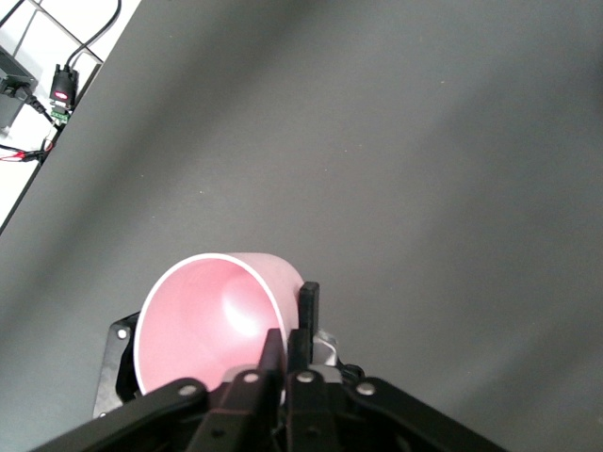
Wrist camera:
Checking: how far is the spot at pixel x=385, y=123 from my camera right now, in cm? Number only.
53.7

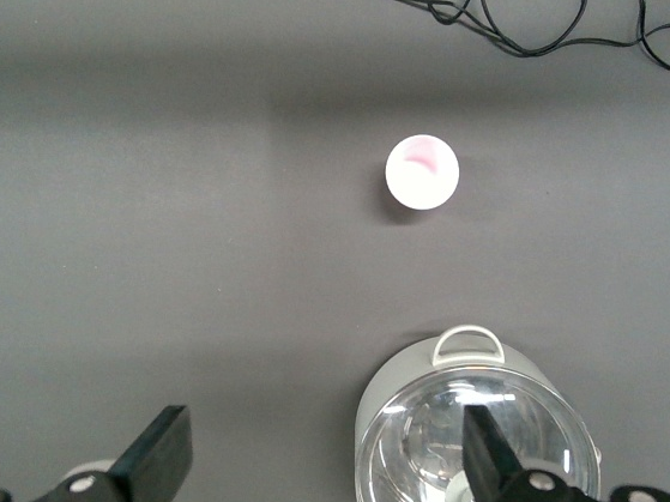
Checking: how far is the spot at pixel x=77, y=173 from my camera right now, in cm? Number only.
59.9

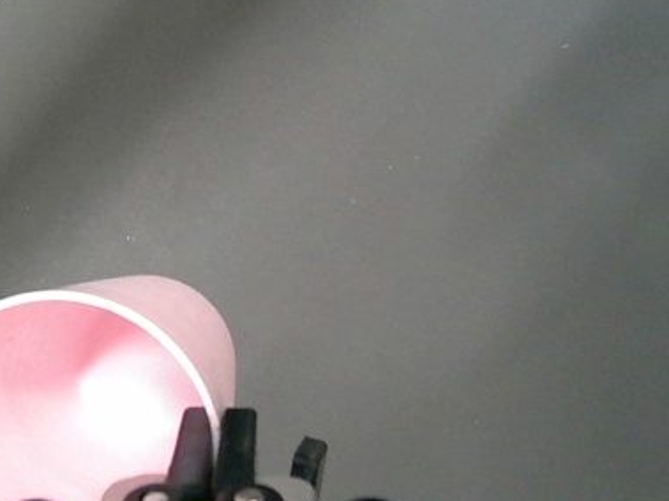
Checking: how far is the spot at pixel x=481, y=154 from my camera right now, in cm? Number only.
57.6

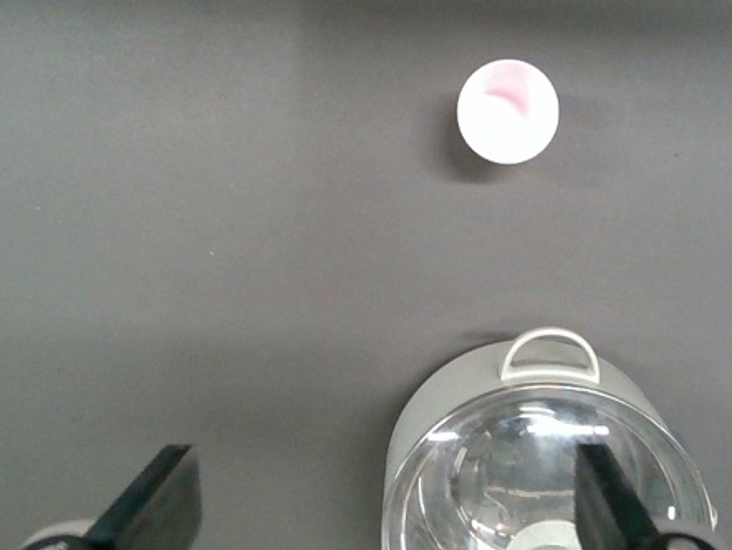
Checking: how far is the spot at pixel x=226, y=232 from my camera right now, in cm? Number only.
58.9

